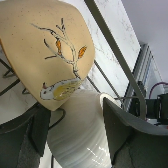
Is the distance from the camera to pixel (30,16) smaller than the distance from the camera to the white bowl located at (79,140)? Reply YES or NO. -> YES.
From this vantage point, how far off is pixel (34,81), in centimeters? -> 9.4 cm.
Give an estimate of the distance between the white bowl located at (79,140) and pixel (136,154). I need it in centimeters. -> 8.3 cm.
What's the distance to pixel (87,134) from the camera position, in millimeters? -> 140 mm.
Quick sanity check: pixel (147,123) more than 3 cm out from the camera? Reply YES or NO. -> YES.
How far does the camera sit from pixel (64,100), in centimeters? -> 12.1 cm.
